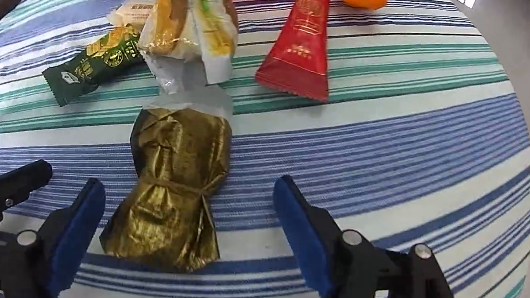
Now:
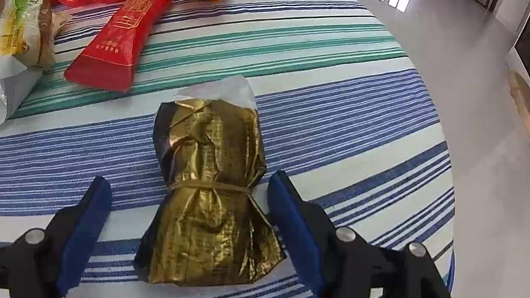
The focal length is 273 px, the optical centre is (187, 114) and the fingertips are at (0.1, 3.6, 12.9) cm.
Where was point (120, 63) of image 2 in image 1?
[316, 71]
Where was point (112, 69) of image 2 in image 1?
[308, 76]
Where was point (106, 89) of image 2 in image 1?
[304, 96]
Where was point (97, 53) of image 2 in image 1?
[290, 57]
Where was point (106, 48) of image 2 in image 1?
[298, 54]
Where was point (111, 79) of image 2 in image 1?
[308, 86]
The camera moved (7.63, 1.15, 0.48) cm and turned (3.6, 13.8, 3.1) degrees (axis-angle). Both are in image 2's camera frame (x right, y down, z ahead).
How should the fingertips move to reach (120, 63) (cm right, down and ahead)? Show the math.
Same point in image 1: (316, 71)
Lens distortion: too large to triangulate
Estimated depth: about 15.6 cm
Right of the camera: about -4.0 cm
Down from the camera: about -3.0 cm
From the fingertips = (right, down, depth) - fingertips = (-4.0, -3.0, 15.6) - (0.1, 3.6, 12.9) = (-4.1, -6.6, 2.7) cm
Would closing now pinch that exact spot? no
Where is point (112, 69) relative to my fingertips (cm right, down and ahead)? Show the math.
Same point in image 1: (308, 76)
Lens distortion: too large to triangulate
Estimated depth: about 15.5 cm
Right of the camera: about -4.4 cm
Down from the camera: about -2.7 cm
From the fingertips = (right, down, depth) - fingertips = (-4.4, -2.7, 15.5) - (0.1, 3.6, 12.9) = (-4.5, -6.3, 2.6) cm
Would closing now pinch that exact spot? no
